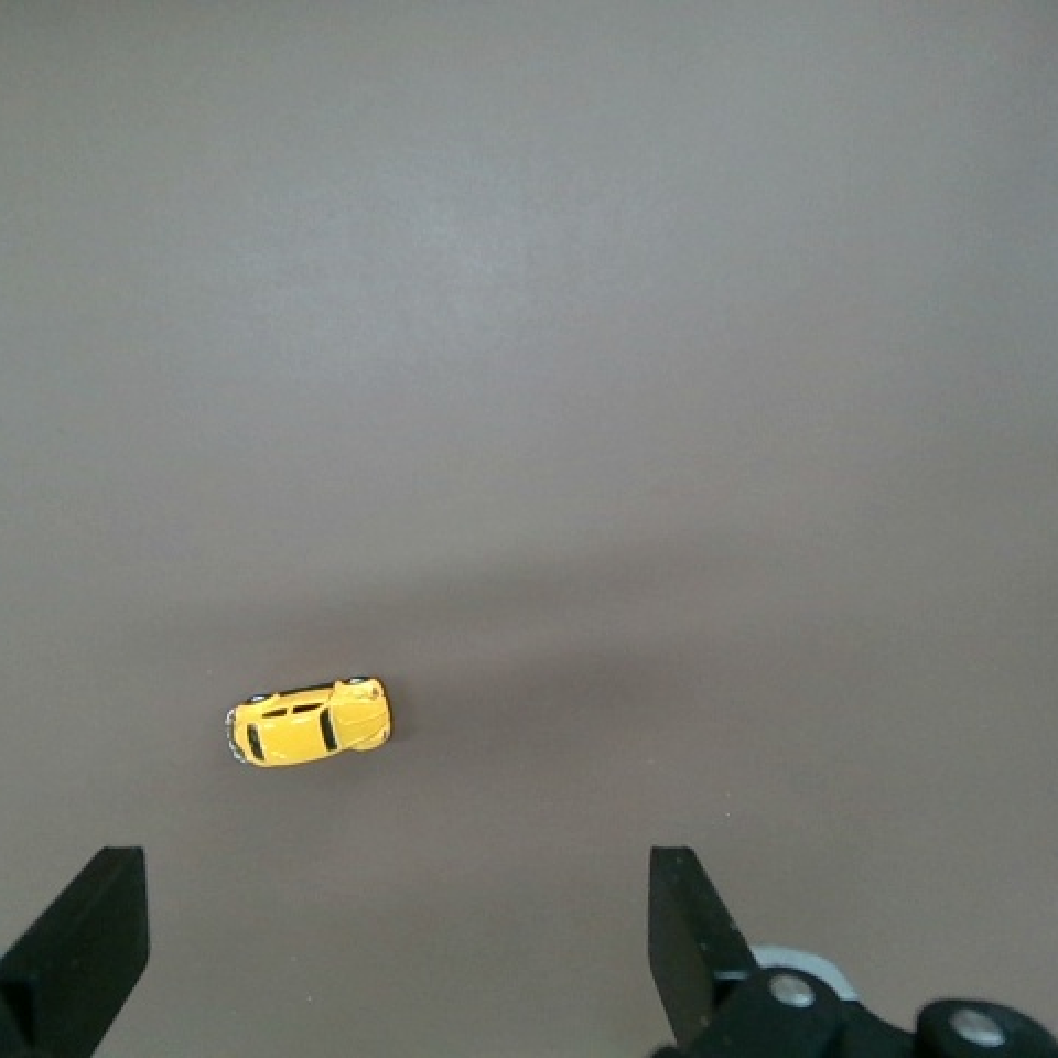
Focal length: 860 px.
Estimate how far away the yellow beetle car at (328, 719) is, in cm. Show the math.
Actual span ≈ 11.0 cm
Opposite edges: (231, 739), (391, 707)
Apparent span = sqrt((391 - 231)^2 + (739 - 707)^2) = 163 px
Depth = focal length * actual span / apparent span = 860 * 11.0 / 163 = 58.0 cm
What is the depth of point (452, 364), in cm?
55.0
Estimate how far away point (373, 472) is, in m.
0.564
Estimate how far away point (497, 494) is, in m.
0.566
